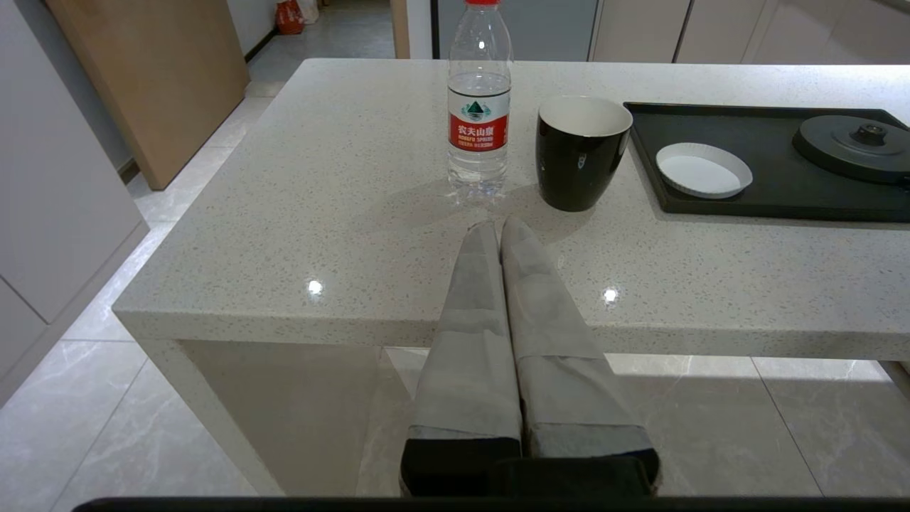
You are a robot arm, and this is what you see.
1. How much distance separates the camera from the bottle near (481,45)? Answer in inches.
16.0 inches or so.
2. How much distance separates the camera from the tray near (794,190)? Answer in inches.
20.4 inches or so.
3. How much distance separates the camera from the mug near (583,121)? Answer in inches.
19.1 inches or so.
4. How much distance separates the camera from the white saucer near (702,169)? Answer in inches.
21.1 inches or so.
